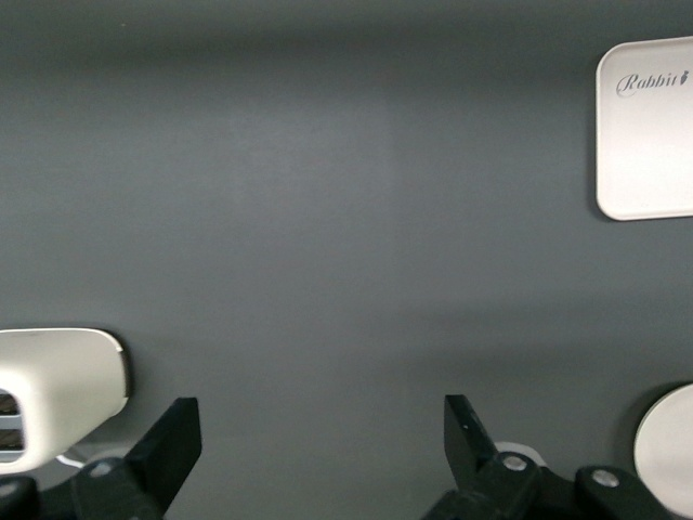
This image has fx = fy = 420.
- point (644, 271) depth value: 56.1 centimeters
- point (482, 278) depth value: 57.5 centimeters
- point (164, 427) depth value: 12.8 centimeters
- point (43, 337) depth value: 56.9 centimeters
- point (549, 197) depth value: 55.7 centimeters
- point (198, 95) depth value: 56.9 centimeters
